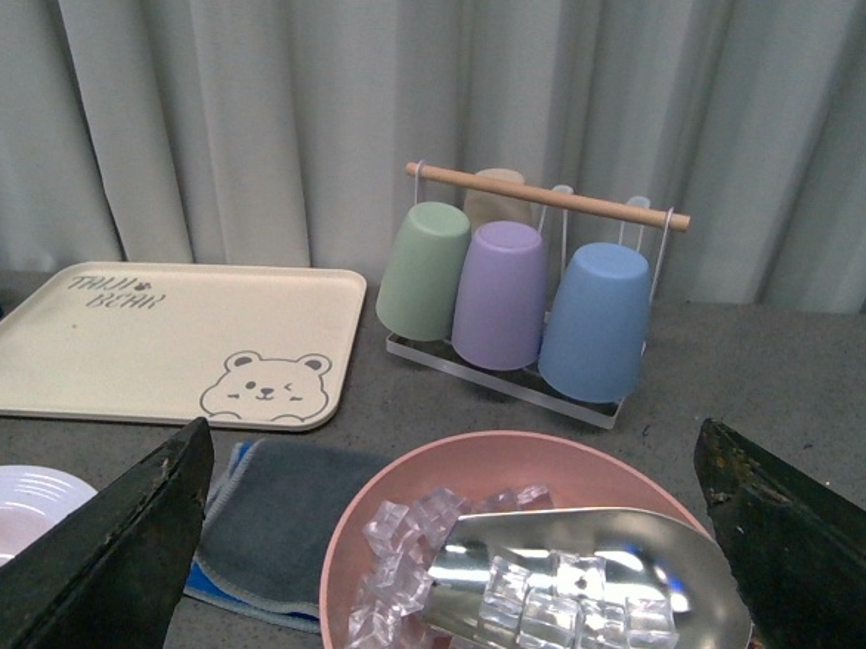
In this image, the grey cloth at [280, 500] sits on the gripper's left.
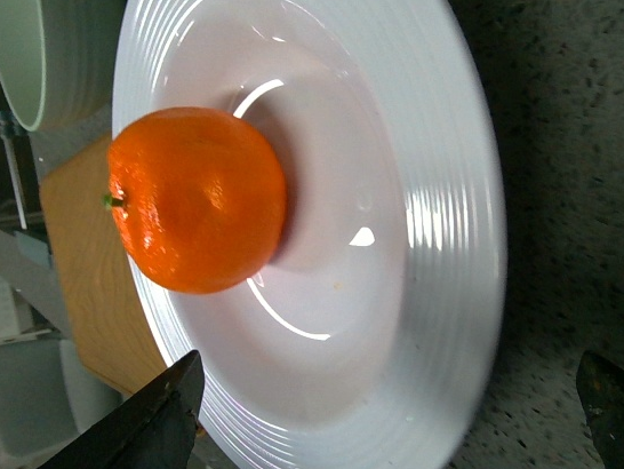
In this image, the orange sits on the gripper's left.
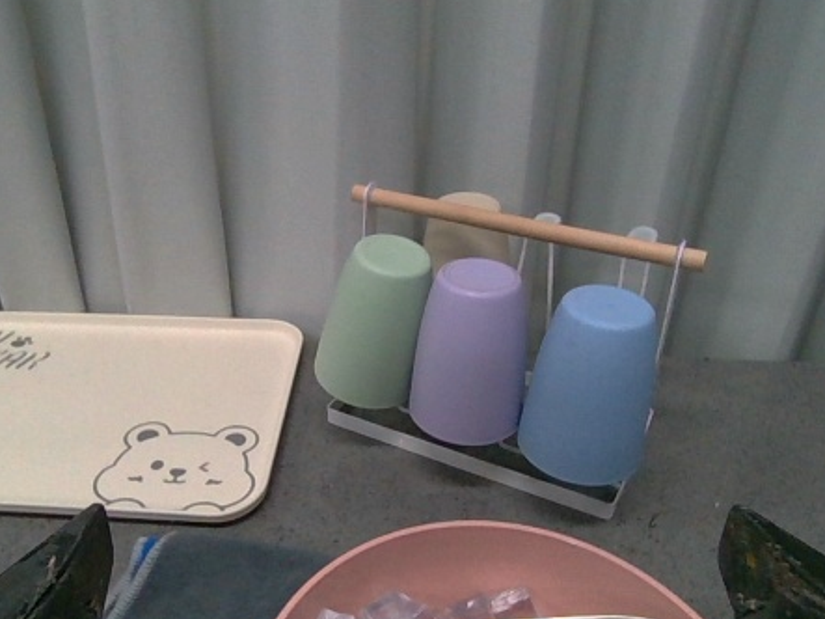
In this image, the grey cloth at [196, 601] sits on the gripper's left.
